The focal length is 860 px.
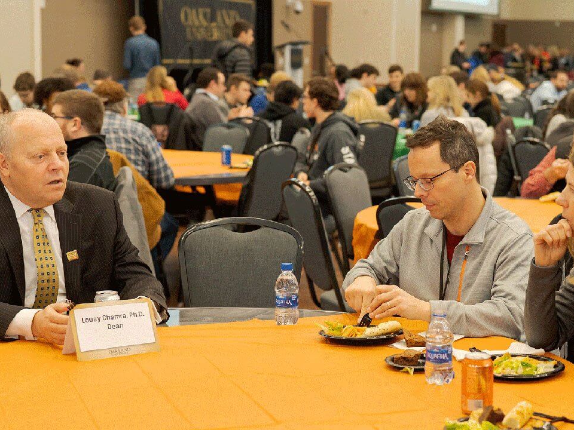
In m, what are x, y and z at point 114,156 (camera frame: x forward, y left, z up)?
(4.54, 0.91, 0.31)

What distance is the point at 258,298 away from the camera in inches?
127

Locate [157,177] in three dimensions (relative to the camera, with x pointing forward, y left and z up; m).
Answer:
(5.46, 0.82, 0.24)

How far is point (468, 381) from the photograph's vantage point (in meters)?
1.80

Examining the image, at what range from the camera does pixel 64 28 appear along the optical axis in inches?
525

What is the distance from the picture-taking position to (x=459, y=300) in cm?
262

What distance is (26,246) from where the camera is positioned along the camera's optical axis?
8.64 feet

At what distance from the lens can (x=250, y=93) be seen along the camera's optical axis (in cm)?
1091

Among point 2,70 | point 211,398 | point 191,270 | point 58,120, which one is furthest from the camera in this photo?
point 2,70

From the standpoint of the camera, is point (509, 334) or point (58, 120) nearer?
point (509, 334)

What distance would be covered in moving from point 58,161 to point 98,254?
0.33 meters

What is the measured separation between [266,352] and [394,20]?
19.3m

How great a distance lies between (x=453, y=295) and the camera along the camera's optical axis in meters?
2.64

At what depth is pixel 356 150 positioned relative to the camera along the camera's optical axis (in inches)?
244

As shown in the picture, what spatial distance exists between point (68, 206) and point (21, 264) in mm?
244

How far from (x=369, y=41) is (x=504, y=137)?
526 inches

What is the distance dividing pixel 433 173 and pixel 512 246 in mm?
314

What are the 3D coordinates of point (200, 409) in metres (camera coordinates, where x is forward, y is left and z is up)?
(1.82, 0.18, -0.41)

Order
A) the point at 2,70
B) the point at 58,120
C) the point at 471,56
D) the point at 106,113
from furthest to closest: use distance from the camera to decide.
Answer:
1. the point at 471,56
2. the point at 2,70
3. the point at 106,113
4. the point at 58,120

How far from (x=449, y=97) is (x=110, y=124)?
3.89 meters

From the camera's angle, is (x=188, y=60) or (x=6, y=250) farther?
(x=188, y=60)

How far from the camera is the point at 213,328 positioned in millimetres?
2499

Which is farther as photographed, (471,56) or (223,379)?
(471,56)
